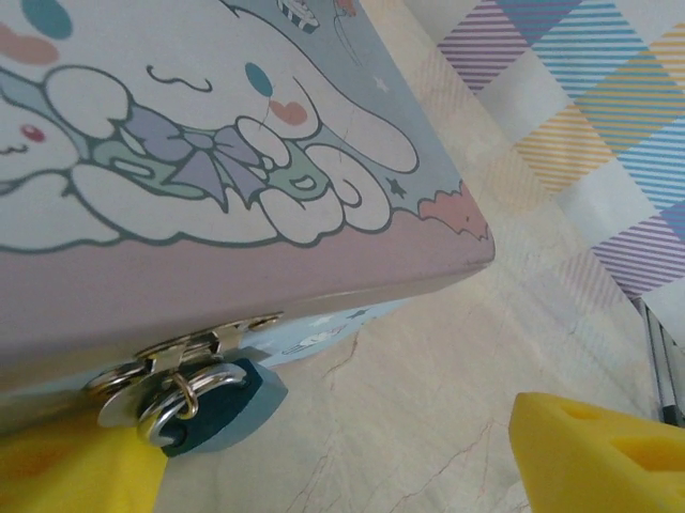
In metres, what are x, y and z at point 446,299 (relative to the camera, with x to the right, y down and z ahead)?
(0.061, 0.023, 0.232)

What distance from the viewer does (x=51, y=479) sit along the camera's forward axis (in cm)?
5.9

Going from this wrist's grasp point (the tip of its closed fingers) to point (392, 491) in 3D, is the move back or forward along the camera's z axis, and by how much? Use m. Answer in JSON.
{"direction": "forward", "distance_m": 0.052}

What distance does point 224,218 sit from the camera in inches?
2.61

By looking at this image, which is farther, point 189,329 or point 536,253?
point 536,253

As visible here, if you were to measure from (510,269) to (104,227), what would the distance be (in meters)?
0.30

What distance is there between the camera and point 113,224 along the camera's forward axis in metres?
0.06

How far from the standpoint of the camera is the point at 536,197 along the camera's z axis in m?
0.47

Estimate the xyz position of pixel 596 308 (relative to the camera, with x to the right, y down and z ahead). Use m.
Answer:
(0.253, 0.049, 0.405)

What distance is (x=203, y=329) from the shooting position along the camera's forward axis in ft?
0.21

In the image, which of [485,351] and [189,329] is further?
[485,351]

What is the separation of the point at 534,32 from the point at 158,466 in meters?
0.61

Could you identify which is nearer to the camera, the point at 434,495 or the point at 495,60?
the point at 434,495

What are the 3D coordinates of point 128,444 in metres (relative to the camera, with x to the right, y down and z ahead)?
(-0.038, 0.035, 0.077)

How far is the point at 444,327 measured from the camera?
0.713 feet

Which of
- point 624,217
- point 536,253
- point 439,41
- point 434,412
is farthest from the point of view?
point 439,41

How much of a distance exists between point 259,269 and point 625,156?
597 mm

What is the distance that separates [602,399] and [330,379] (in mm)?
254

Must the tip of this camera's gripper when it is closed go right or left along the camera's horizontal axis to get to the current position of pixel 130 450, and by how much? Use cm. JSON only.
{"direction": "left", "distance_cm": 3.9}

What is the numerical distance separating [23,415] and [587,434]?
0.300ft

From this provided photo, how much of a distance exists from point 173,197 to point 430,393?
15.4cm

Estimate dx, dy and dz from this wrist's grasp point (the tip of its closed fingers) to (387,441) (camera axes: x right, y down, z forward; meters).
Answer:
(0.018, 0.033, 0.062)

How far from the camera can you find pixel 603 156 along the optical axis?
528 millimetres

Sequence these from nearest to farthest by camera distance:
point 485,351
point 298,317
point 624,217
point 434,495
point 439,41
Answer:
point 298,317
point 434,495
point 485,351
point 624,217
point 439,41

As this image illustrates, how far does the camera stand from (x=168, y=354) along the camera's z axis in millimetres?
67

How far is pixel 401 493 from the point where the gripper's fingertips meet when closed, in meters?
0.08

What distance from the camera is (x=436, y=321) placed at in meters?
0.21
